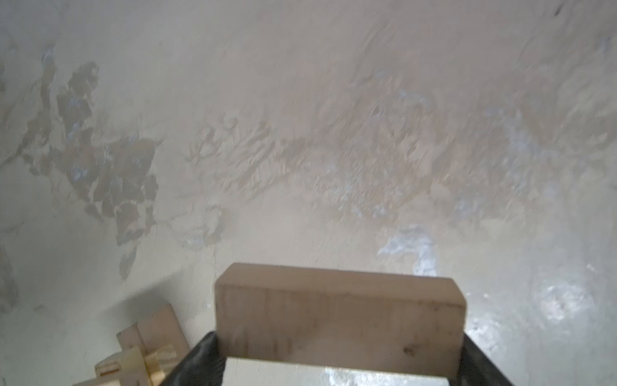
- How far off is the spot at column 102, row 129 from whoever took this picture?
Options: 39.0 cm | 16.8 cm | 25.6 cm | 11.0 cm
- 25.6 cm
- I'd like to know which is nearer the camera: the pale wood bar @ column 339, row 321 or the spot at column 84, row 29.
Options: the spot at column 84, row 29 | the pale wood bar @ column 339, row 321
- the pale wood bar @ column 339, row 321
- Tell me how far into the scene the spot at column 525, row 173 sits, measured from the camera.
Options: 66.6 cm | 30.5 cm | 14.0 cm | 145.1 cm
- 14.0 cm
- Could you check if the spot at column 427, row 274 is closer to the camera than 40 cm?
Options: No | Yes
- Yes
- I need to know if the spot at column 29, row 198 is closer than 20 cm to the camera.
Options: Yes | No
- No
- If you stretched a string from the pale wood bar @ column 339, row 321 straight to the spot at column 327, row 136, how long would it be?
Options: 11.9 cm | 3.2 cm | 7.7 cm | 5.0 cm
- 11.9 cm
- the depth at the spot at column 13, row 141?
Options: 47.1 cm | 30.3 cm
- 30.3 cm
